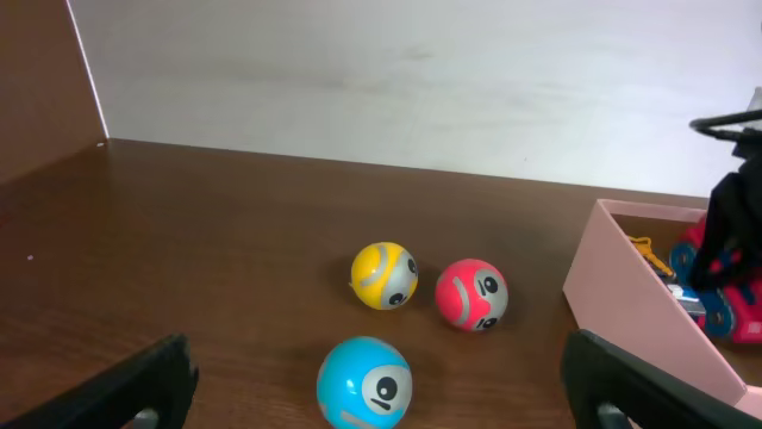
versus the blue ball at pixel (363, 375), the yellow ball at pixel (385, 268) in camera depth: farther
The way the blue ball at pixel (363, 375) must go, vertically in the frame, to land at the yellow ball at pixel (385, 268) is up.
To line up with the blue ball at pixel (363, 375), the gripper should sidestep left.
